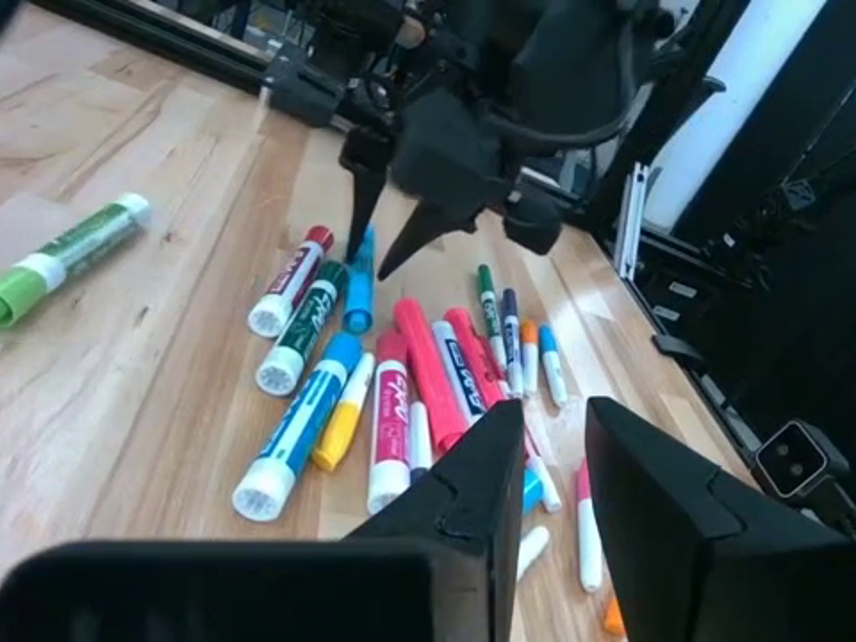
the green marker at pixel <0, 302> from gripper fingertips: 25 centimeters
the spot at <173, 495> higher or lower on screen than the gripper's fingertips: lower
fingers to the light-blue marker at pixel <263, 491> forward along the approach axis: 8 centimeters
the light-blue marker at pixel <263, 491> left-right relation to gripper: left
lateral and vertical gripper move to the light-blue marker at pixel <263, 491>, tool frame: left by 10 centimeters and down by 7 centimeters
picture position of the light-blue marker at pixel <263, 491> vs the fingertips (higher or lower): lower
